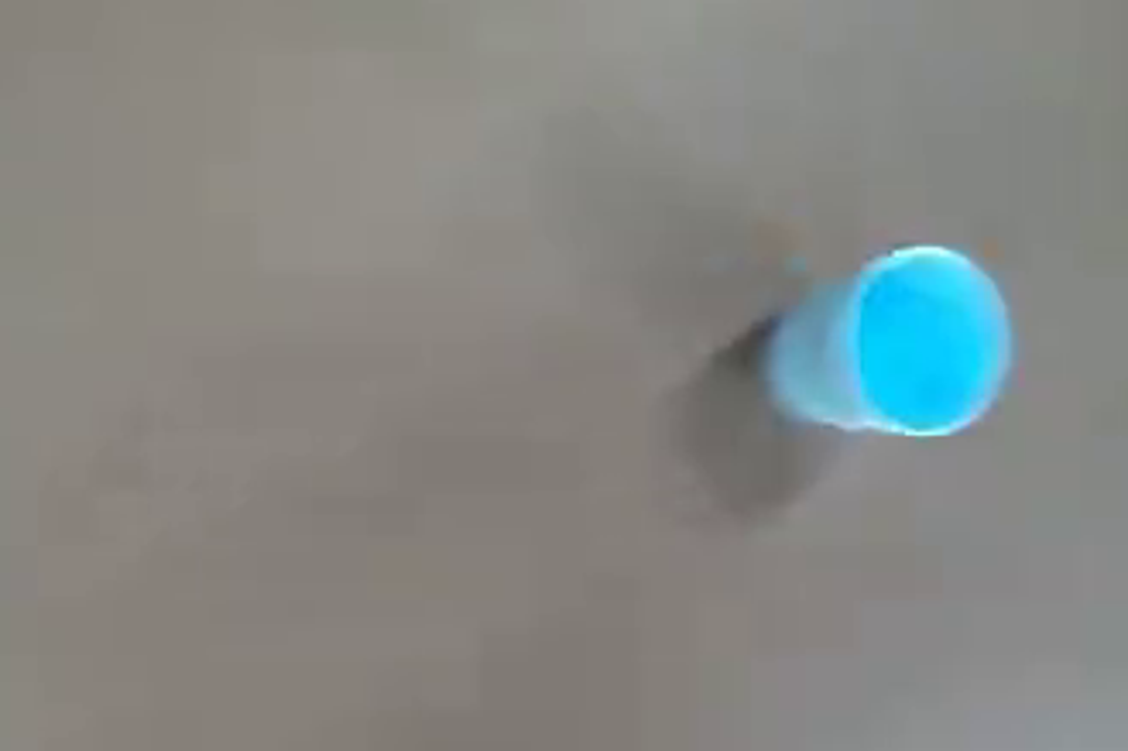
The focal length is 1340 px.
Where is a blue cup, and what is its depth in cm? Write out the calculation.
Location: (900, 348)
Opposite edges: (769, 341), (1009, 341)
Span in the image = 1009 - 769 = 240 px
Actual span ≈ 10.1 cm
Depth = focal length × actual span / span in the image = 1340 × 10.1 / 240 = 56.4 cm
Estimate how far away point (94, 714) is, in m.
0.529
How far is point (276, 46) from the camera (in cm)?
53.5
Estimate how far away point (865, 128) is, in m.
0.623
